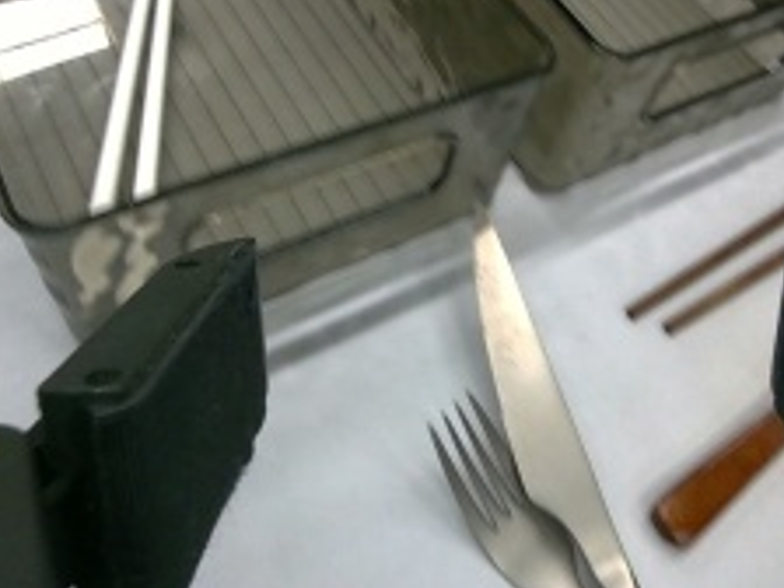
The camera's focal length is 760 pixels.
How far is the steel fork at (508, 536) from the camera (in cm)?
23.1
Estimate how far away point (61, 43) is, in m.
0.291
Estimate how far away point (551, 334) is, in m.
0.264
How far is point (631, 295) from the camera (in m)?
0.279
